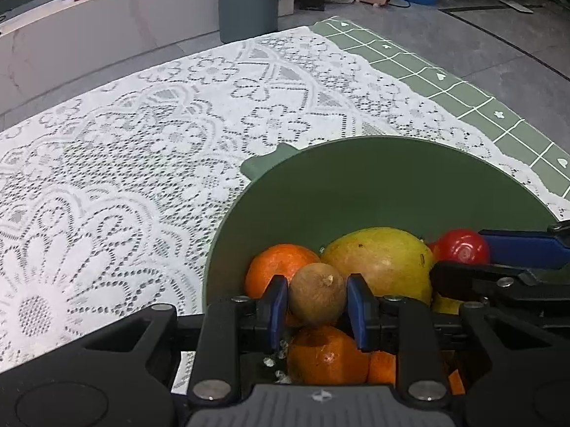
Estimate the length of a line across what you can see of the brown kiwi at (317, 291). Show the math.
Real size ≈ 2.5 cm
Opposite edges: (317, 263), (317, 326)
Apparent size = 326 - 263 = 63 px
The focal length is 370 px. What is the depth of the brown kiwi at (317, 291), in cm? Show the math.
Distance = focal length × real size / apparent size = 370 × 2.5 / 63 = 14.7 cm
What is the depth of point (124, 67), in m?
1.247
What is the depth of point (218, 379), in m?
0.064
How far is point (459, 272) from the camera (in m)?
0.154
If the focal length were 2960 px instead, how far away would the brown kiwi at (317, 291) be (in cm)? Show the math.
Distance = focal length × real size / apparent size = 2960 × 2.5 / 63 = 117.5 cm
